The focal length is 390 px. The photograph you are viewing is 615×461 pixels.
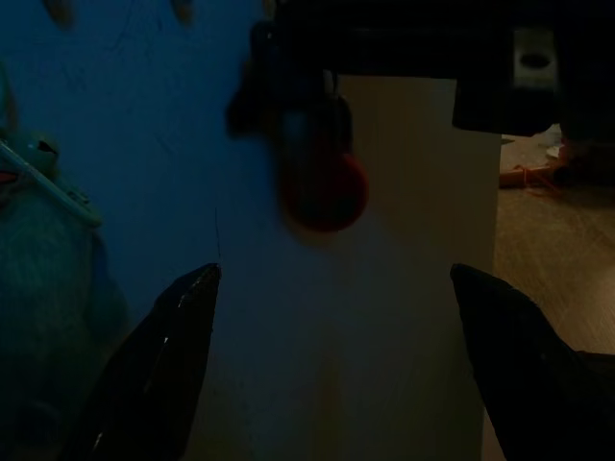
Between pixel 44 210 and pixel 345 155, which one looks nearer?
pixel 44 210

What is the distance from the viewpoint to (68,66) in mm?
135

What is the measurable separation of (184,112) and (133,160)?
31 millimetres

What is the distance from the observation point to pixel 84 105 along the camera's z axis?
0.140 metres

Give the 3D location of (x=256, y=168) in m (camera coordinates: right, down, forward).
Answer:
(-0.026, -0.032, 0.195)

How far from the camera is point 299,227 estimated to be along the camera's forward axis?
221 millimetres

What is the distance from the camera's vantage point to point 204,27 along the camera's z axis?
16.4 cm

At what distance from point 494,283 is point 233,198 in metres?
0.130

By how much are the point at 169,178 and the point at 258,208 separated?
0.050 m

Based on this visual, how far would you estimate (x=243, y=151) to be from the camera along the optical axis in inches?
7.41

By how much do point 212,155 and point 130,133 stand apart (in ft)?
0.122

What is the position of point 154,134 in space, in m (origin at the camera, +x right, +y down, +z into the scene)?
(-0.063, -0.040, 0.159)

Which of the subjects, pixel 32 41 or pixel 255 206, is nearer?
pixel 32 41

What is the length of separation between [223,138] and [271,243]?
6.2 centimetres

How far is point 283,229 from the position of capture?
0.214 metres

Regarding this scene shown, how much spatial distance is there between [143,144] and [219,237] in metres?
0.056

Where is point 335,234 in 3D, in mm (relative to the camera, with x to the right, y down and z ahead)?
(18, 2, 238)

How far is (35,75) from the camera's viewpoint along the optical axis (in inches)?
5.09

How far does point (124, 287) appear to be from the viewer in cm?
15.9

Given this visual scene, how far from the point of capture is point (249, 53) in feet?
0.590

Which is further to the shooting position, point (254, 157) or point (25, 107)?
point (254, 157)
